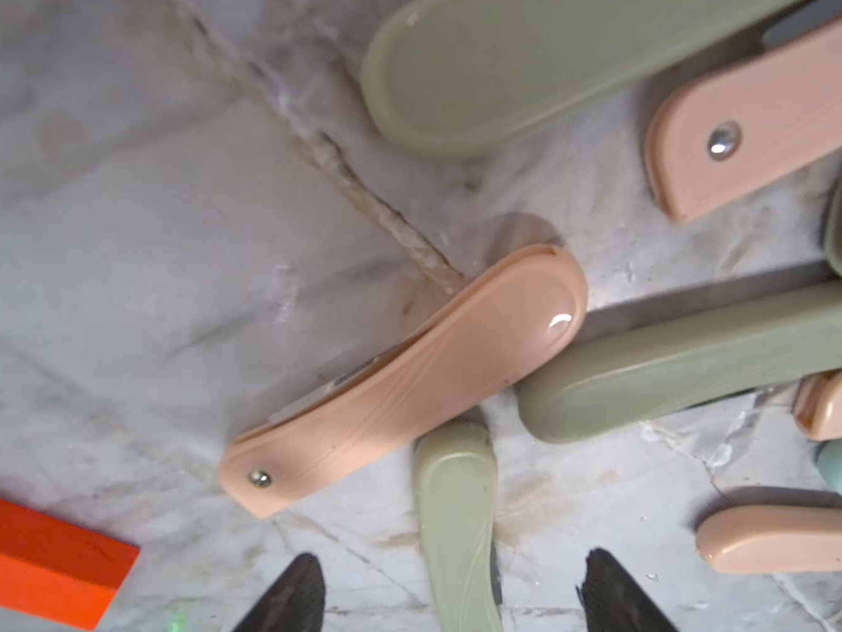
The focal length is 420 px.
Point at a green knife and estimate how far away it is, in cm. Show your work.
Position in the image: (638, 375)
Edges: (738, 304), (758, 386)
Apparent span = √((758 - 738)² + (386 - 304)²) = 84 px
Real span ≈ 2.0 cm
Distance from the camera = focal length · real span / apparent span = 420 · 2.0 / 84 = 10.0 cm
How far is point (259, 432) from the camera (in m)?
0.102
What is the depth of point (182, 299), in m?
0.089
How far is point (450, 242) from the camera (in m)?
0.087
